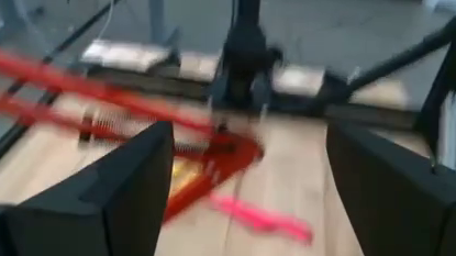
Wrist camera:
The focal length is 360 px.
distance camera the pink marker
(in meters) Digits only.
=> 0.504
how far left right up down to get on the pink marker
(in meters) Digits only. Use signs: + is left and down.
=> -0.044, 0.310
